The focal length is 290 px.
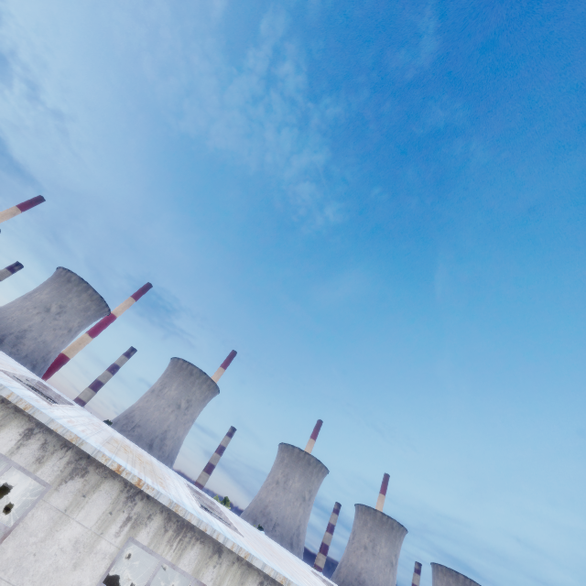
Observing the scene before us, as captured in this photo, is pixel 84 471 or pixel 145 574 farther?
pixel 145 574

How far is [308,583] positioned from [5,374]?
41.2ft

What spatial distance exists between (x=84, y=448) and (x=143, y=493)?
212 cm

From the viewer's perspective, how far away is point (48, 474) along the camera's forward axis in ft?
25.0

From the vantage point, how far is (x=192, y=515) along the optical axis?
27.6 ft

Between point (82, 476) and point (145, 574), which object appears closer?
point (82, 476)

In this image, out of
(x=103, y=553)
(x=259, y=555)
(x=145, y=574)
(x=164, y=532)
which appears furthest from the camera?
(x=145, y=574)

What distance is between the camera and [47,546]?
7.11 meters

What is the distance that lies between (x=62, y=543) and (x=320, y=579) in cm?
1240

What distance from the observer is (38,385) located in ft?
42.0

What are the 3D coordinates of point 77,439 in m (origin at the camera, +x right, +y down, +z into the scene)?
(-5.78, 3.94, 7.86)

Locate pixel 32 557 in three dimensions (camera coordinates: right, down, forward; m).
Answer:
(-6.16, 6.25, 6.93)

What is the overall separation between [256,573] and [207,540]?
1904 millimetres

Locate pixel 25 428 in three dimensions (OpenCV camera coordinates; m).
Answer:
(-7.08, 3.57, 7.75)

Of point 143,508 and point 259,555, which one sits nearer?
point 143,508

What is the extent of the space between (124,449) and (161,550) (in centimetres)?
437

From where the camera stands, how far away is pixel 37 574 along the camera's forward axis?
22.5 feet

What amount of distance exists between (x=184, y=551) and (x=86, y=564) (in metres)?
2.37

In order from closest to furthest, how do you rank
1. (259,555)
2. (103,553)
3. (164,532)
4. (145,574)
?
(103,553) → (164,532) → (259,555) → (145,574)

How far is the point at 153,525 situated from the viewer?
8.22 metres

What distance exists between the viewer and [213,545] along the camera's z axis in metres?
8.70

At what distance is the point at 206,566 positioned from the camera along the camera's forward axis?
8.41 m

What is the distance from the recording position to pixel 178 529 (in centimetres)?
844
